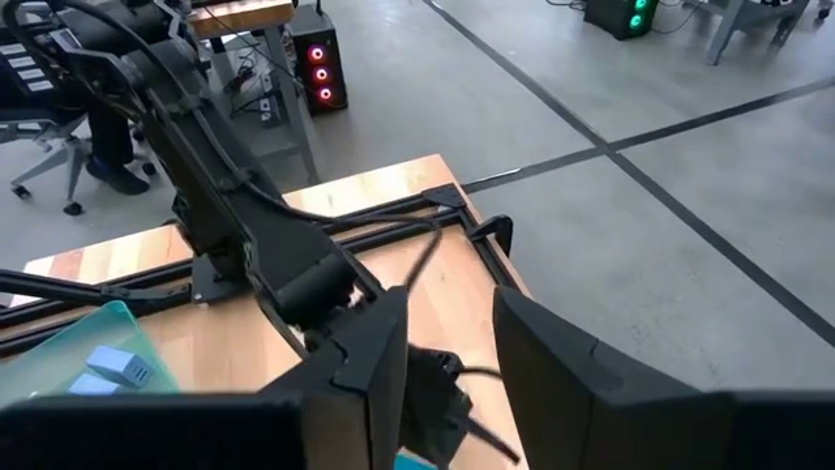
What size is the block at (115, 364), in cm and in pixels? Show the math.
True size ≈ 7.5 cm
Edges: (90, 355), (148, 377)
Size in the image = sqrt((148 - 90)^2 + (377 - 355)^2) = 62 px
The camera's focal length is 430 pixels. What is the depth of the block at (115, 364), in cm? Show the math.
Depth = focal length * true size / size in the image = 430 * 7.5 / 62 = 52.0 cm
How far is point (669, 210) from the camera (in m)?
1.901
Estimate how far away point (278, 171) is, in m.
2.152
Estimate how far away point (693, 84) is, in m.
2.645
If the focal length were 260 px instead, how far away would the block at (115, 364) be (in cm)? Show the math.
Depth = focal length * true size / size in the image = 260 * 7.5 / 62 = 31.5 cm
